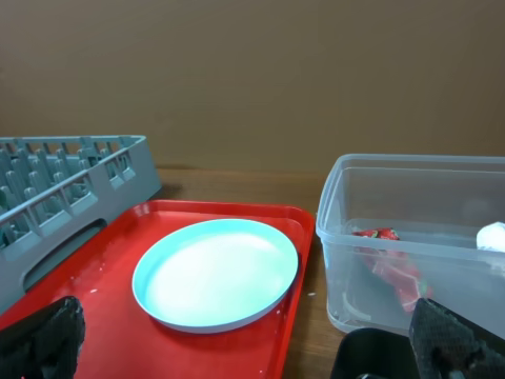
**Question:** In this picture, the plate at x=214, y=274 is left of the gripper or right?
**Answer:** Left

